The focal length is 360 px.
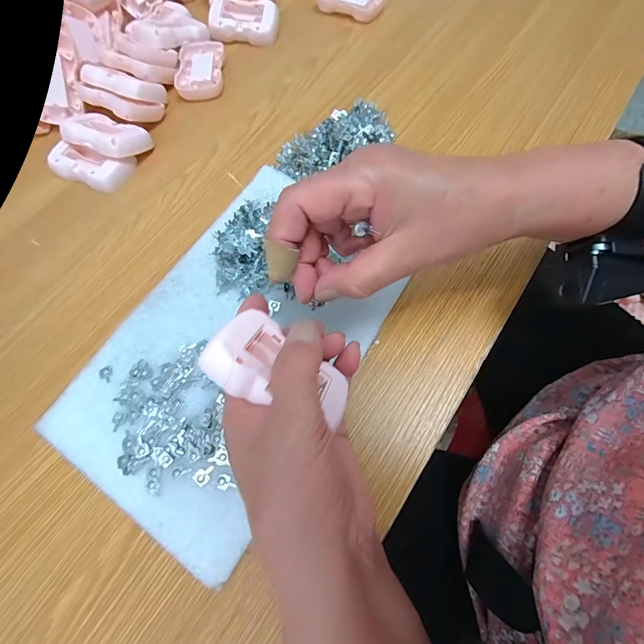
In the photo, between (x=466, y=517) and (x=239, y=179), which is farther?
(x=239, y=179)

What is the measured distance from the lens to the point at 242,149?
0.400 m

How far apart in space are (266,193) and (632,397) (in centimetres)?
34.6

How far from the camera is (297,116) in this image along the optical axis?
41.7 cm

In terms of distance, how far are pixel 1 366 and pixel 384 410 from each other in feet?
1.069

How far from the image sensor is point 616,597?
0.614 ft

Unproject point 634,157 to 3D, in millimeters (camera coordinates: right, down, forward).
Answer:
(173, -91, 200)

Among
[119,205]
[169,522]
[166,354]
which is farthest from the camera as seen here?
[119,205]

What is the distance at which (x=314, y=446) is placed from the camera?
15.9cm

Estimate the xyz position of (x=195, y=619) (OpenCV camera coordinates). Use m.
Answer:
(-0.082, 0.193, 0.234)

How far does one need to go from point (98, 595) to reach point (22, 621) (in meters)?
0.052

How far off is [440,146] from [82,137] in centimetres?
37.8

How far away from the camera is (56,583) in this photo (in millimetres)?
243

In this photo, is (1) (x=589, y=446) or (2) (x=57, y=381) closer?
(1) (x=589, y=446)

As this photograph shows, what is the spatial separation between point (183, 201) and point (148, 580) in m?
0.323

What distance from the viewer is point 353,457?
205 mm

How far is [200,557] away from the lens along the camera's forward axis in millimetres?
236

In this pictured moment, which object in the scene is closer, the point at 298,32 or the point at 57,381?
the point at 57,381

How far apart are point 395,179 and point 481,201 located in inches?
1.81

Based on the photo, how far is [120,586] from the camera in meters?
0.239

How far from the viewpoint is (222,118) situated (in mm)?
422

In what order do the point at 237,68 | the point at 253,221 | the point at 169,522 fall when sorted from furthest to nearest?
the point at 237,68, the point at 253,221, the point at 169,522

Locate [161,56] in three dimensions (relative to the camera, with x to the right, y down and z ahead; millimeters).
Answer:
(-187, -309, 420)
